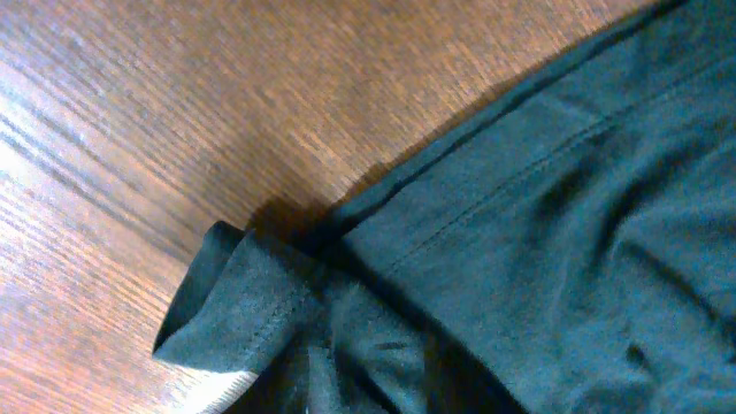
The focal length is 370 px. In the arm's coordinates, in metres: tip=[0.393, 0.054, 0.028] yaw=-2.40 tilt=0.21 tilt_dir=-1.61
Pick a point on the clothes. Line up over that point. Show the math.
Clothes: pixel (552, 231)
Where the gripper would land: (351, 276)
Offset right in the image ≈ 0.075 m
Offset up in the image ≈ 0.012 m
Image right, in the arm's axes = (cos(yaw), sin(yaw)) = (cos(-2.40), sin(-2.40)) = (-0.737, -0.675)
Image up, in the arm's axes = (-sin(yaw), cos(yaw)) = (0.675, -0.737)
Move = offset right × image right + offset up × image up = 0.075 × (-0.737, -0.675) + 0.012 × (0.675, -0.737) = (-0.047, -0.059) m
New position = tip + move = (0.393, 0.054) + (-0.047, -0.059) = (0.346, -0.005) m
Distance to move = √((-0.047)² + (-0.059)²) = 0.075 m
Already lined up (within 0.02 m)? 0.075 ≥ 0.02, so no
